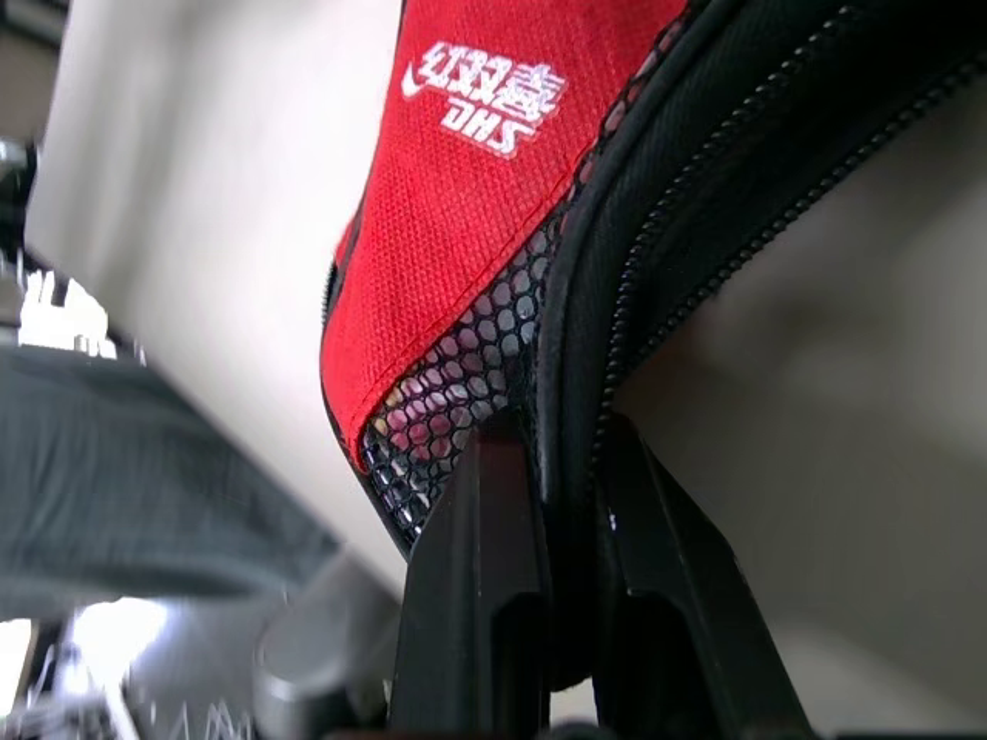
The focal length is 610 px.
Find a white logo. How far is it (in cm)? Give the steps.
Pixel: (501, 99)
Opposite edges: (458, 133), (497, 56)
Span in pixels = √((497 - 458)² + (133 - 56)²) = 86 px
Actual span ≈ 1.5 cm
Distance from the camera = focal length × actual span / span in pixels = 610 × 1.5 / 86 = 10.6 cm
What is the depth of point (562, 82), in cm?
9.5
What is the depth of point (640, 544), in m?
0.064
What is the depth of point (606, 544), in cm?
6.5
